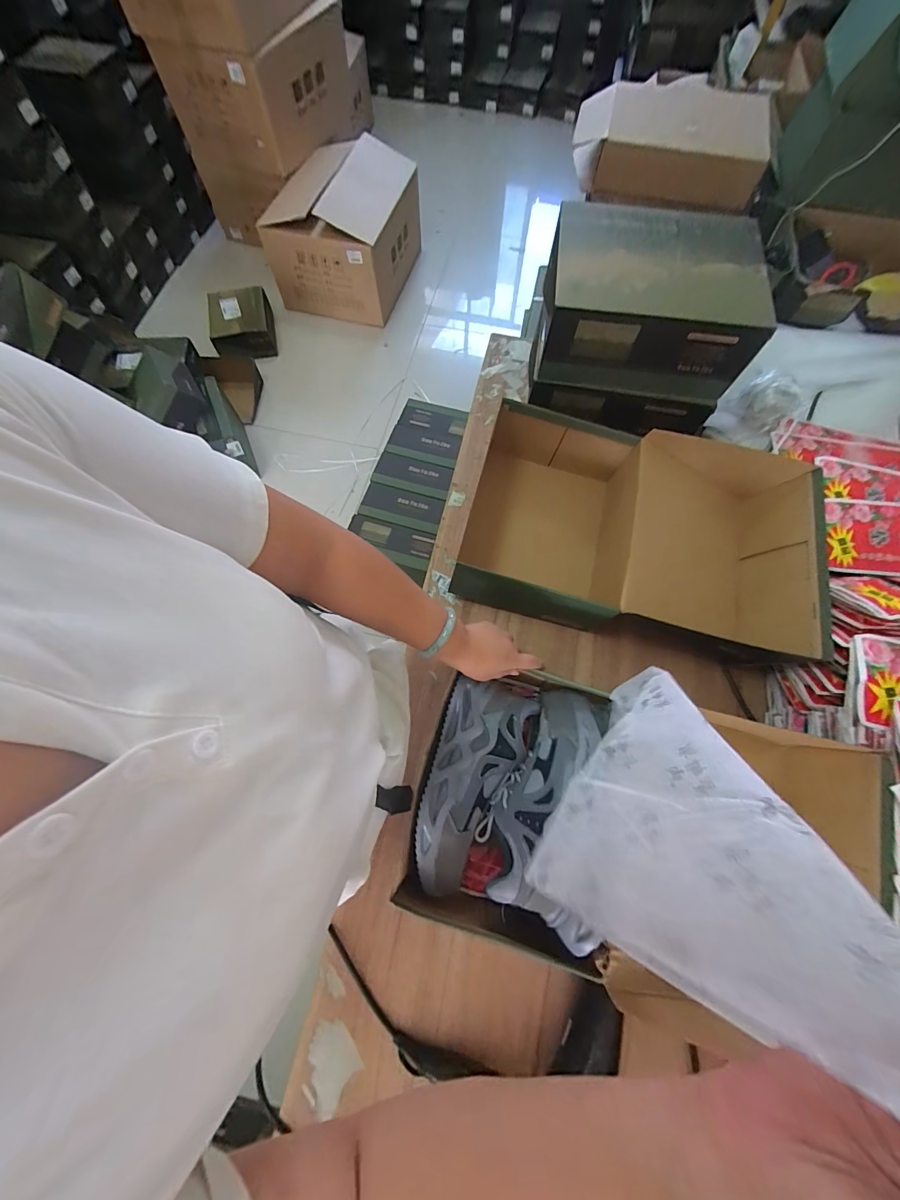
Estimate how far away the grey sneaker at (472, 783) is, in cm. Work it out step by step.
Opposite edges: (504, 682), (431, 896)
Real size across the line of sight ≈ 30.5 cm
Size in the image = √((504 - 431)² + (896 - 682)²) = 226 px
Focal length ≈ 400 px
Depth = focal length × real size / size in the image = 400 × 30.5 / 226 = 54.0 cm
